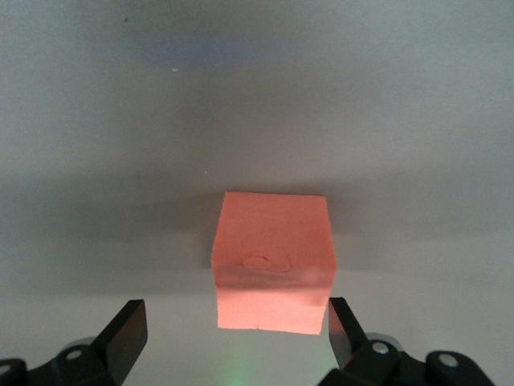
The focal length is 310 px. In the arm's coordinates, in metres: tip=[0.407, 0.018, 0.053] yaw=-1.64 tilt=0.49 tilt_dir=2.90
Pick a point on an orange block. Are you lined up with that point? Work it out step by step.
Orange block: pixel (273, 261)
Where the gripper would land: (238, 305)
Gap right in the image ≈ 0.017 m
Gap up in the image ≈ 0.031 m
Image right, in the arm's axes = (cos(yaw), sin(yaw)) = (cos(-1.64), sin(-1.64)) = (-0.069, -0.998)
Image up, in the arm's axes = (-sin(yaw), cos(yaw)) = (0.998, -0.069)
Move = gap right × image right + gap up × image up = 0.017 × (-0.069, -0.998) + 0.031 × (0.998, -0.069) = (0.030, -0.019) m
New position = tip + move = (0.407, 0.018) + (0.030, -0.019) = (0.437, -0.001) m
Length of the move = √(0.030² + (-0.019)²) = 0.036 m
Lined up (within 0.02 m)? 0.036 ≥ 0.02, so no
